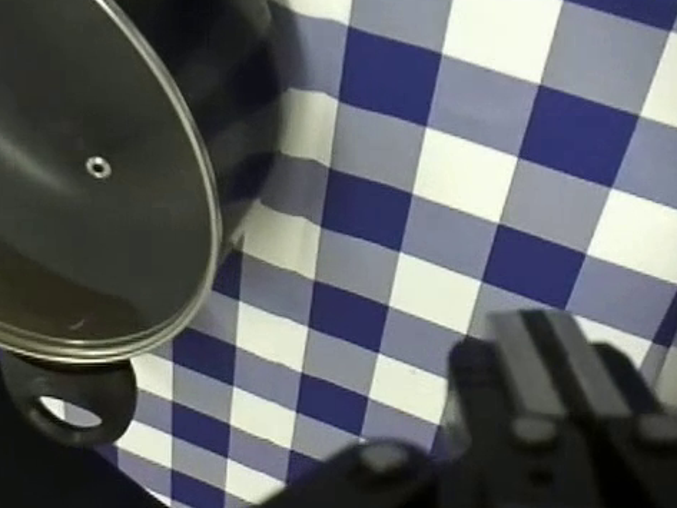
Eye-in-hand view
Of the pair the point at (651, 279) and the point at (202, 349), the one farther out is the point at (202, 349).
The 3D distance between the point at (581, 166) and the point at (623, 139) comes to 0.024 m.
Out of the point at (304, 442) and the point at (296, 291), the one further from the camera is the point at (304, 442).
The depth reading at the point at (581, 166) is 0.472 m.
